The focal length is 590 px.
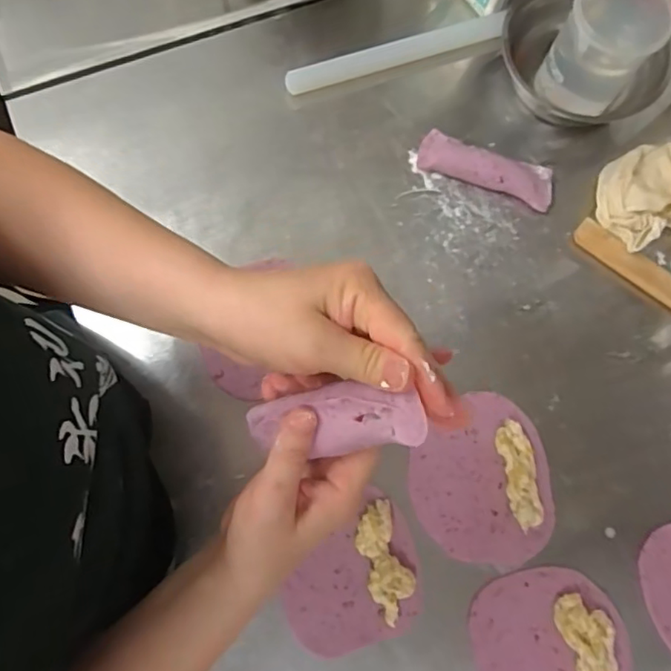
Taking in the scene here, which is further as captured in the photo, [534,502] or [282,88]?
[282,88]

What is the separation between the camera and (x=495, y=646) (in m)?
0.549

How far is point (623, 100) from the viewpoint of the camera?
2.158ft

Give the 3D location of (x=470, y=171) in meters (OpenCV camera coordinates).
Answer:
(0.151, -0.182, 0.655)

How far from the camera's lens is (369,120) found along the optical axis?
27.16 inches

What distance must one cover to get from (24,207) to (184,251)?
88 millimetres

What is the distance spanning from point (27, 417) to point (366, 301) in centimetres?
18.3

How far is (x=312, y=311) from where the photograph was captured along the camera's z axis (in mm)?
289

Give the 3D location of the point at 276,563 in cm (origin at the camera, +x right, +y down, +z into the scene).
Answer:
(-3.2, 12.5, 32.1)

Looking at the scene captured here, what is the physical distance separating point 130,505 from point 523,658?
387 mm

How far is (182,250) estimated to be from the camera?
0.322 m

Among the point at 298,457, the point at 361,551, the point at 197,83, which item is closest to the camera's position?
the point at 298,457

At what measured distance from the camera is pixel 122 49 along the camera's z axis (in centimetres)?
69.2

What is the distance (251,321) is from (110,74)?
546mm

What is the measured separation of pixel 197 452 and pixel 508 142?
520mm

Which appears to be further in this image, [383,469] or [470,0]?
[470,0]

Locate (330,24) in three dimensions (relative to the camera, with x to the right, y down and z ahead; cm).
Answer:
(-0.6, -39.4, 74.5)

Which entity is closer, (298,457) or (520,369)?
(298,457)

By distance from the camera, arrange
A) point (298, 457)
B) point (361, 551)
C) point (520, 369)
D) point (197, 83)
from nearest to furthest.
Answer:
point (298, 457) < point (361, 551) < point (520, 369) < point (197, 83)

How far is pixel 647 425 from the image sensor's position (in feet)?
1.995

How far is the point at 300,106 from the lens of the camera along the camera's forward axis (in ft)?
2.285

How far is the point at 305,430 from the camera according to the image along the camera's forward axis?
0.308 meters

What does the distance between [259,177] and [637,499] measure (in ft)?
1.734
